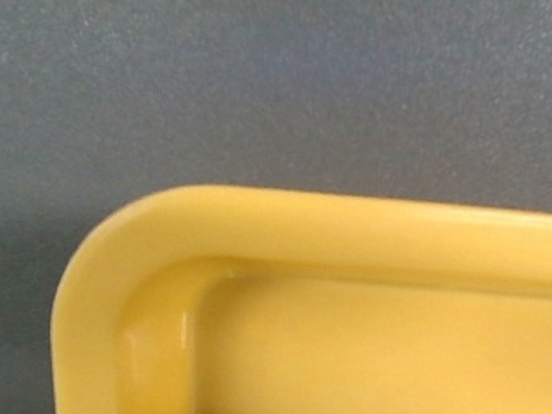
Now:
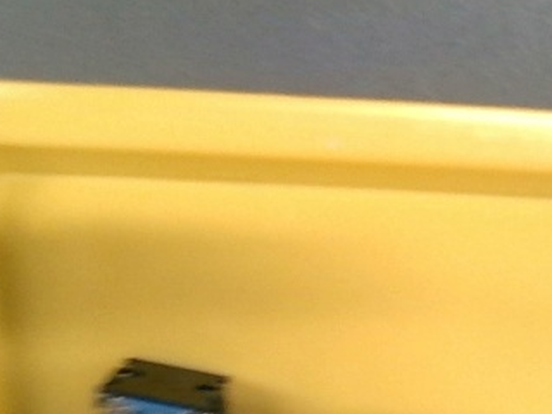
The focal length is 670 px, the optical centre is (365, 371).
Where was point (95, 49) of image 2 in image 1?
[339, 146]
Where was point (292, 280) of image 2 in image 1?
[527, 400]
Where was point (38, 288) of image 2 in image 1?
[244, 402]
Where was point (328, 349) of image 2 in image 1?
out of view
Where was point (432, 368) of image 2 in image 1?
out of view
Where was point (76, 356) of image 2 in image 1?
out of view
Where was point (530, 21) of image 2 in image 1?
out of view
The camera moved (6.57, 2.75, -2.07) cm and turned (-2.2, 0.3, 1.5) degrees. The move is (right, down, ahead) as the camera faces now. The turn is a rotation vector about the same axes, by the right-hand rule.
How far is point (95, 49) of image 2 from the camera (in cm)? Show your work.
Same point in image 1: (339, 146)
Lens distortion: small
Corrected for the turn = (339, 146) rotated by (2.2, -0.3, -1.5) degrees = (329, 118)
Parallax in x = 329 - 95 = 234 px
Pixels from centre = 329 - 365 = -36 px
Depth = (focal length * move right - pixels from centre * move ahead) / parallax = (670 * 6.57 - (-36) * (-2.07)) / 234 = (4401.9 - 74.52) / 234 = 4327.38 / 234 = 18.5 cm
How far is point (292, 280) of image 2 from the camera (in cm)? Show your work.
Same point in image 1: (527, 400)
Lens distortion: small
Corrected for the turn = (527, 400) rotated by (2.2, -0.3, -1.5) degrees = (524, 370)
Parallax in x = 524 - 292 = 232 px
Pixels from centre = 524 - 365 = 159 px
Depth = (focal length * move right - pixels from centre * move ahead) / parallax = (670 * 6.57 - 159 * (-2.07)) / 232 = (4401.9 - (-329.13)) / 232 = 4731.03 / 232 = 20.4 cm
